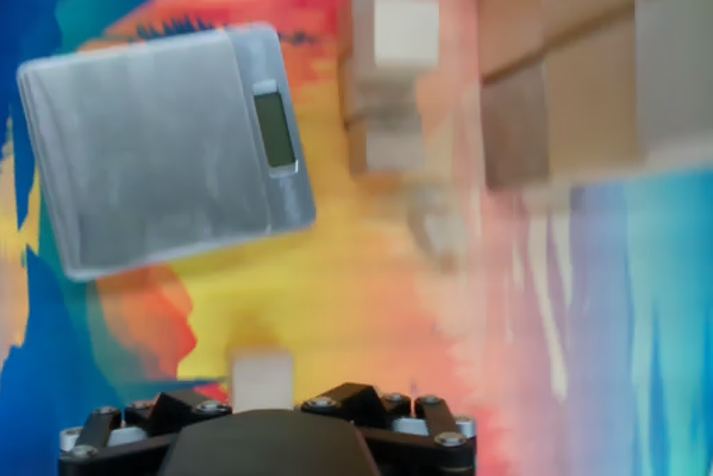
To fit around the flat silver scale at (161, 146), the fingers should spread 0.13 m.
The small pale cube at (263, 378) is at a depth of 0.30 m.
